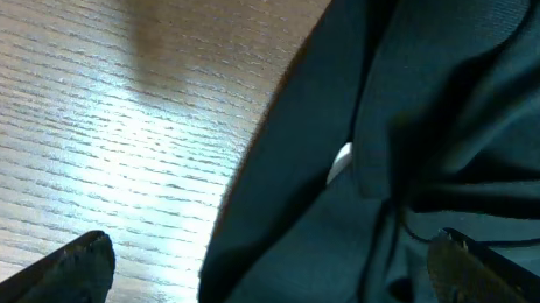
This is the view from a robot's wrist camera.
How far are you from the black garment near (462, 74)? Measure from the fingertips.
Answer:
11.7 cm
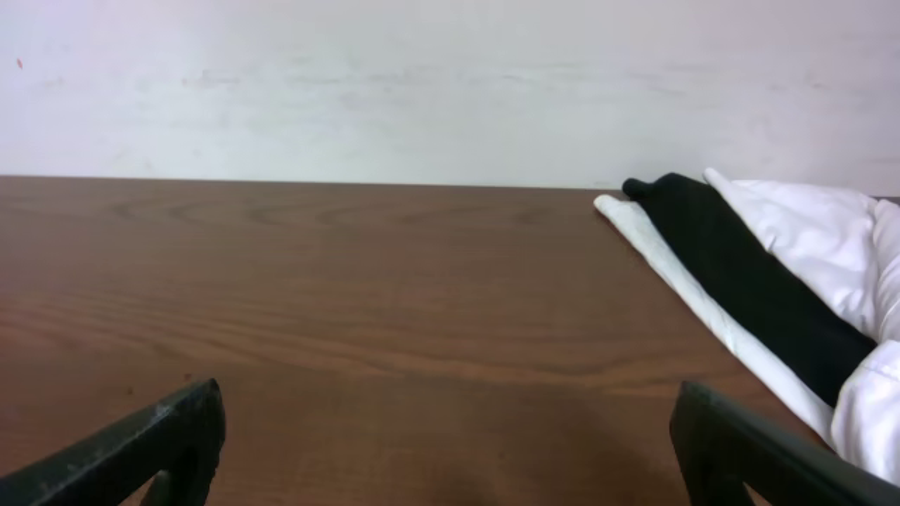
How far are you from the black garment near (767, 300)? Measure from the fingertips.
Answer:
36.8 cm
